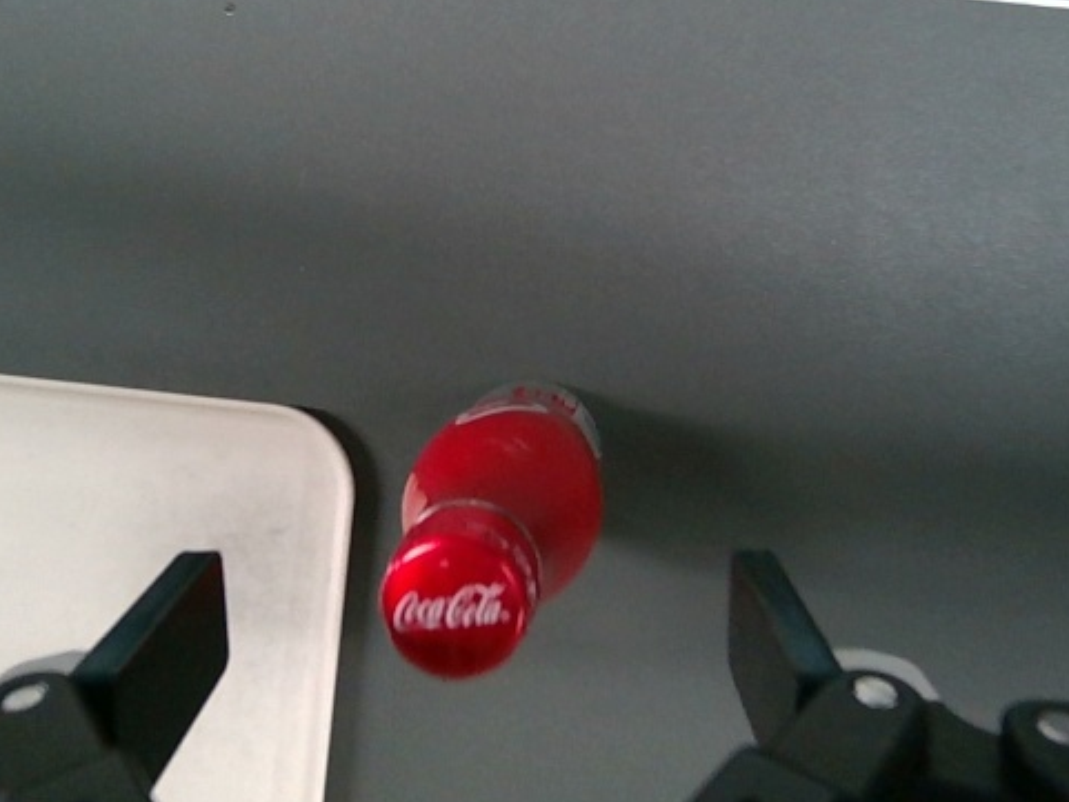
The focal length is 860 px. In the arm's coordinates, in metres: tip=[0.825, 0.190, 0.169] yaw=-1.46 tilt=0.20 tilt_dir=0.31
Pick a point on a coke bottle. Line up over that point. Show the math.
Coke bottle: pixel (492, 529)
Where the gripper would land: (474, 552)
Gap right in the picture ≈ 0.003 m
Gap up in the picture ≈ 0.003 m
Picture right, in the arm's axes = (cos(yaw), sin(yaw)) = (cos(-1.46), sin(-1.46)) = (0.111, -0.994)
Picture up, in the arm's axes = (-sin(yaw), cos(yaw)) = (0.994, 0.111)
Move = gap right · picture right + gap up · picture up = 0.003 · (0.111, -0.994) + 0.003 · (0.994, 0.111) = (0.003, -0.003) m
Goal = tip + move = (0.825, 0.190) + (0.003, -0.003) = (0.828, 0.187) m
Length of the move = √(0.003² + (-0.003)²) = 0.004 m
Lined up before moving (within 0.02 m)? 0.004 < 0.02, so yes
